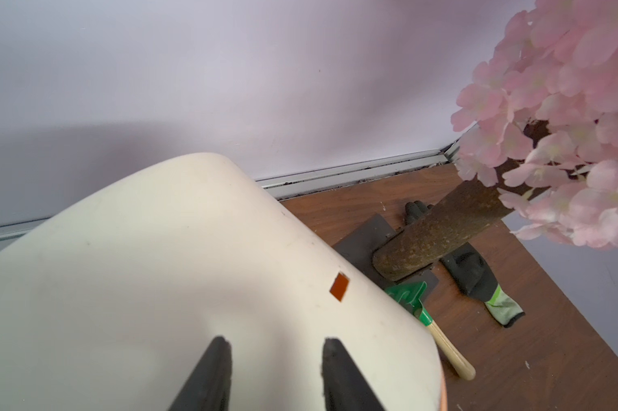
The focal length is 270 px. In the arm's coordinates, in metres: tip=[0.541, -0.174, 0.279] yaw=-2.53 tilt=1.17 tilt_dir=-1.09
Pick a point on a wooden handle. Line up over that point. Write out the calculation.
Wooden handle: pixel (466, 371)
Going straight down, the gripper lands at: (259, 354)
Gap right in the picture: about 0.351 m
Gap up in the picture: about 0.034 m, after correcting for the viewing angle (in raw pixels, the point is below the landing spot)
Picture right, in the arm's axes = (cos(yaw), sin(yaw)) = (cos(-2.53), sin(-2.53)) = (-0.819, -0.574)
Picture up, in the arm's axes = (-sin(yaw), cos(yaw)) = (0.574, -0.819)
Move = gap right * picture right + gap up * picture up = 0.351 * (-0.819, -0.574) + 0.034 * (0.574, -0.819) = (-0.268, -0.229) m
Goal = tip + move = (0.541, -0.174) + (-0.268, -0.229) = (0.273, -0.403) m
Distance to move = sqrt((-0.268)^2 + (-0.229)^2) = 0.353 m
Already lined up (within 0.02 m)? 0.353 >= 0.02, so no
